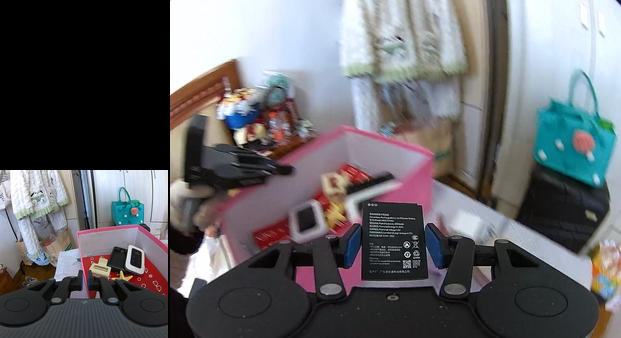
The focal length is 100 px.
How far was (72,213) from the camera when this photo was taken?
3.355 ft

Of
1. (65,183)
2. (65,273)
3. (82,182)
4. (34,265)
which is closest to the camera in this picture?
(65,273)

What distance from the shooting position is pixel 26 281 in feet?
3.288

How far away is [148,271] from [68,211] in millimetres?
1011

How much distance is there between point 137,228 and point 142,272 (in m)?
0.144

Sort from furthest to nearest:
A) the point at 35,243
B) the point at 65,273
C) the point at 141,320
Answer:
1. the point at 35,243
2. the point at 65,273
3. the point at 141,320

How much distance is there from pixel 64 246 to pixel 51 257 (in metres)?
0.169

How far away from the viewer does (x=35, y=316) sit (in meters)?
0.042

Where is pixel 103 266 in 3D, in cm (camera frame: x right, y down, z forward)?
(5.0, 3.4, 24.7)

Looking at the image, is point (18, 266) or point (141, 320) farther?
point (18, 266)

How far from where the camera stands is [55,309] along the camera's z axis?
0.051m

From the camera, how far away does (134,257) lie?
251mm

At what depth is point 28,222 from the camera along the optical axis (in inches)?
22.78

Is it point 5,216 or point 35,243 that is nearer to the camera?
point 35,243

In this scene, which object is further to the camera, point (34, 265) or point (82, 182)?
point (34, 265)

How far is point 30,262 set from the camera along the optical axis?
1090 mm

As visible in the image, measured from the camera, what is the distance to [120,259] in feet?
0.883

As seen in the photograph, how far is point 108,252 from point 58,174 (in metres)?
0.856

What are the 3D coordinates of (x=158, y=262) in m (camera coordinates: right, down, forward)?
(0.203, 0.025, 0.206)

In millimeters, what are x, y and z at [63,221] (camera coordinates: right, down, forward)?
(-226, -361, 1010)

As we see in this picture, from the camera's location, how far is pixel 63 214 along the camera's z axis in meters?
0.974

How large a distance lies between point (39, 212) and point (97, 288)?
67.8cm

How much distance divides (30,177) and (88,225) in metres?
0.928
